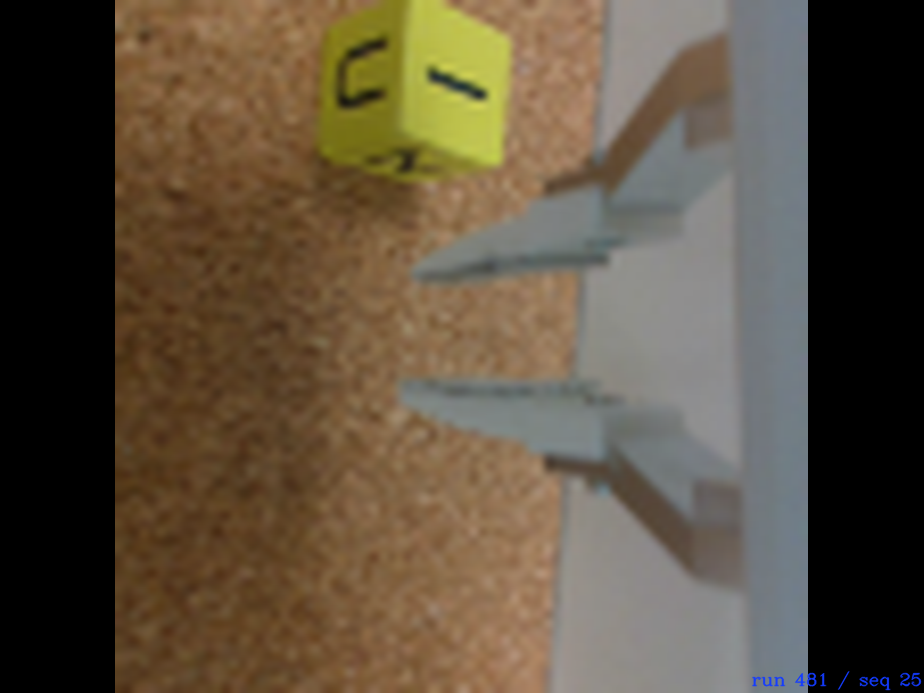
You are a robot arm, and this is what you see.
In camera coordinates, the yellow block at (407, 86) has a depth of 20.0 cm.
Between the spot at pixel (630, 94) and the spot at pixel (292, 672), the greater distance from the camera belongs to the spot at pixel (630, 94).
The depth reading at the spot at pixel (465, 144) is 21.2 cm.
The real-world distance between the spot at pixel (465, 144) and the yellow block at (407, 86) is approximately 2.1 cm.
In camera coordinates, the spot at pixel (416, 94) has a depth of 20.1 cm.
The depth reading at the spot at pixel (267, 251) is 21.8 cm.
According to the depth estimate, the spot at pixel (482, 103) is 21.4 cm from the camera.
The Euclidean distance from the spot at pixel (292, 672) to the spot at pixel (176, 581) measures 4.3 cm.
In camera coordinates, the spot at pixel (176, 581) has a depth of 20.5 cm.
